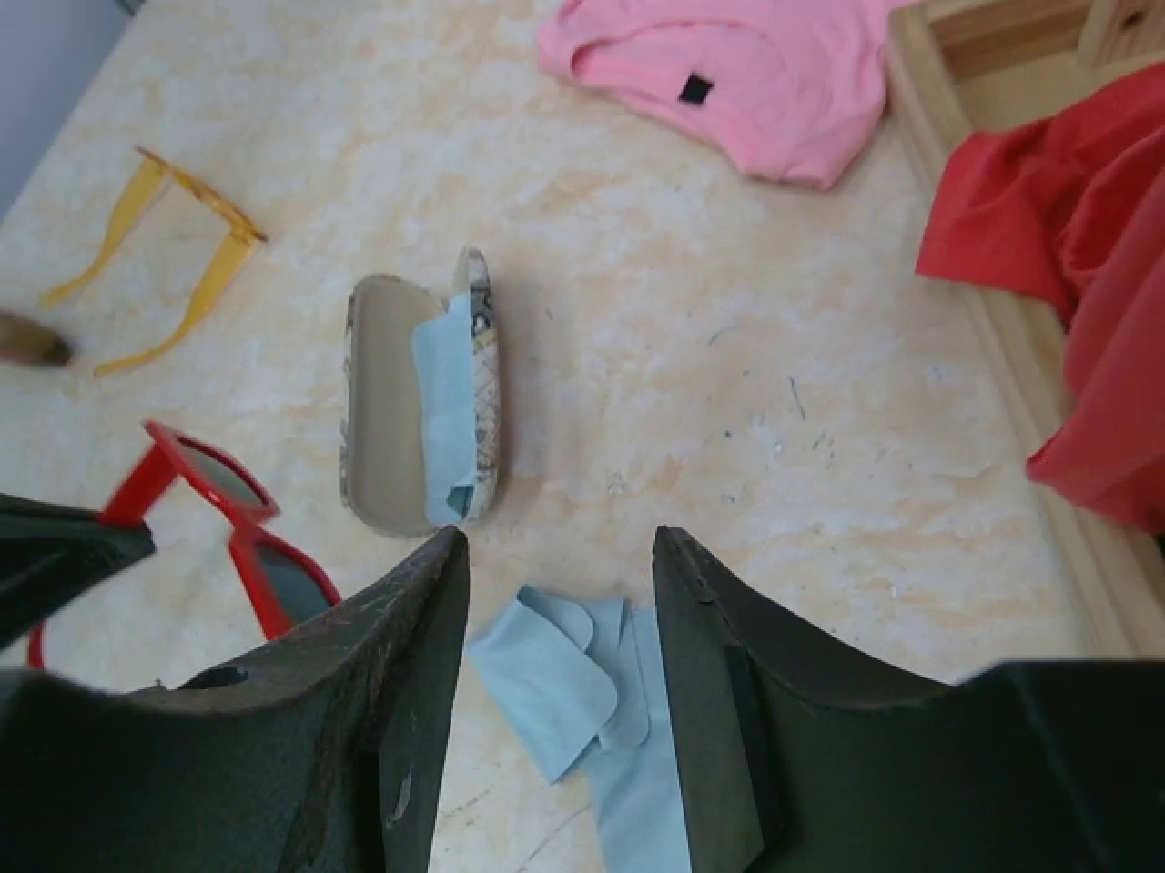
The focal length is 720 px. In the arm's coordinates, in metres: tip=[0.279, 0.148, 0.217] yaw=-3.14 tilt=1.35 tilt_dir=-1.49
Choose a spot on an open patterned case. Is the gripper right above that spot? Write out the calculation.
Open patterned case: at (375, 408)
Going straight down, the gripper lands at: (704, 678)
Offset right in the image ≈ -0.163 m
Offset up in the image ≈ 0.141 m
Image right, in the arm's axes = (cos(yaw), sin(yaw)) = (cos(-3.14), sin(-3.14)) = (-1.000, -0.002)
Image up, in the arm's axes = (-sin(yaw), cos(yaw)) = (0.002, -1.000)
Move = offset right × image right + offset up × image up = -0.163 × (-1.000, -0.002) + 0.141 × (0.002, -1.000) = (0.163, -0.141) m
Target = tip + move = (0.279, 0.148) + (0.163, -0.141) = (0.442, 0.007) m
Distance to move = √(0.163² + (-0.141)²) = 0.216 m
Lined up (within 0.02 m)? 0.216 ≥ 0.02, so no
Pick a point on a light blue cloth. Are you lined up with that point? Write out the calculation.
Light blue cloth: at (445, 408)
Going straight down, the gripper lands at: (704, 678)
Offset right in the image ≈ -0.135 m
Offset up in the image ≈ 0.150 m
Image right, in the arm's axes = (cos(yaw), sin(yaw)) = (cos(-3.14), sin(-3.14)) = (-1.000, -0.002)
Image up, in the arm's axes = (-sin(yaw), cos(yaw)) = (0.002, -1.000)
Move = offset right × image right + offset up × image up = -0.135 × (-1.000, -0.002) + 0.150 × (0.002, -1.000) = (0.135, -0.150) m
Target = tip + move = (0.279, 0.148) + (0.135, -0.150) = (0.414, -0.002) m
Distance to move = √(0.135² + (-0.150)²) = 0.202 m
Lined up (within 0.02 m)? 0.202 ≥ 0.02, so no
